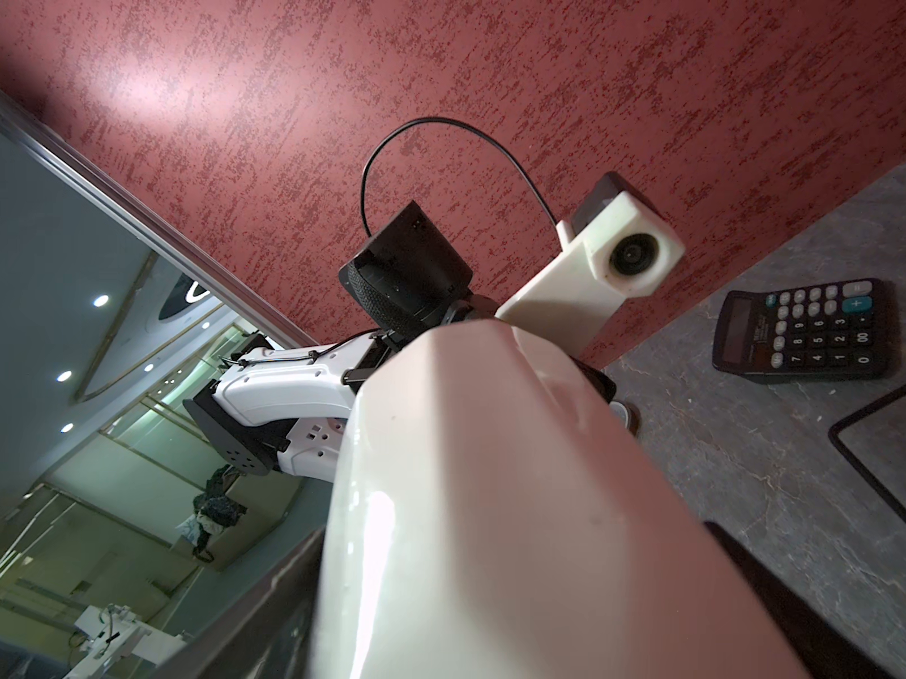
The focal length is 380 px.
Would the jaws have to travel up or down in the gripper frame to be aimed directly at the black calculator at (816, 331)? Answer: down
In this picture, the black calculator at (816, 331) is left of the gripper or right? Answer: right
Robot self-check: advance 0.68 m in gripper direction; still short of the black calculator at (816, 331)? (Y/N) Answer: N
